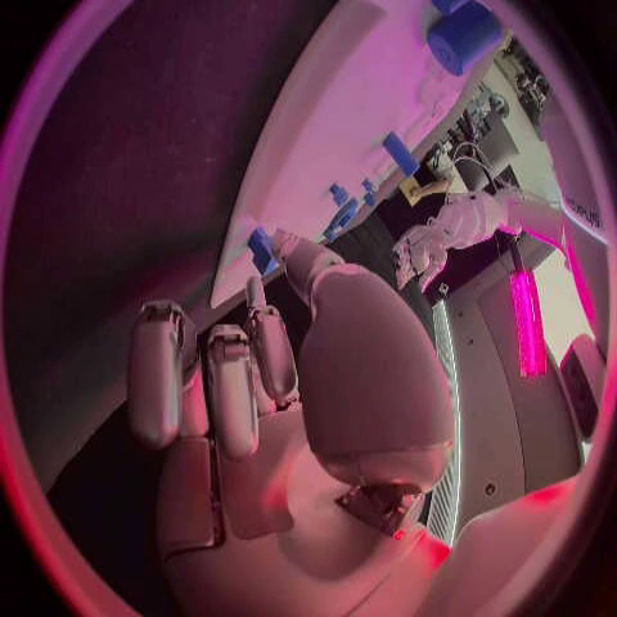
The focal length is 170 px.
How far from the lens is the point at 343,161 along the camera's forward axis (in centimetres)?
11.2

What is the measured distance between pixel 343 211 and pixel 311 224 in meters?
0.081

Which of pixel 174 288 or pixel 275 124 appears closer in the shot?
pixel 275 124

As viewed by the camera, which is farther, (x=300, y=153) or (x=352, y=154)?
(x=352, y=154)

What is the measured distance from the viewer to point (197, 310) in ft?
0.528

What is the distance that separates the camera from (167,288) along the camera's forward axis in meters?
0.100

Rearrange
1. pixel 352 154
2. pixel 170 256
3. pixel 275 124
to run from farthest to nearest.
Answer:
1. pixel 352 154
2. pixel 170 256
3. pixel 275 124

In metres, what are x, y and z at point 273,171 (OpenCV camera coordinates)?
(-0.015, -0.055, 0.076)

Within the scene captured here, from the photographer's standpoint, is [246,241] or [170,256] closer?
[170,256]

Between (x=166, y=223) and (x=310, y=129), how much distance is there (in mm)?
78

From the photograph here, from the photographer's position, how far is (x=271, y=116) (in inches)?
2.41

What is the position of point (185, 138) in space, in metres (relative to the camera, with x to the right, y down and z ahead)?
(-0.044, -0.052, 0.045)

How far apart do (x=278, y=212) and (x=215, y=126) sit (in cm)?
6.2

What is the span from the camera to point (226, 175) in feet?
0.248

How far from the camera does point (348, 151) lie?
0.339ft

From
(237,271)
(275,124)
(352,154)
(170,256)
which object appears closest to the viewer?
(275,124)

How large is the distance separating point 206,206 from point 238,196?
20 mm

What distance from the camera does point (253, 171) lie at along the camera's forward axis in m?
0.080

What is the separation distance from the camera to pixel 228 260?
0.132 meters

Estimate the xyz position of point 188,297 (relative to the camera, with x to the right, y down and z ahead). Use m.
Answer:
(-0.099, -0.007, 0.131)

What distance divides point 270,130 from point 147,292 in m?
0.105

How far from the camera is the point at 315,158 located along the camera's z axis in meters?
0.086
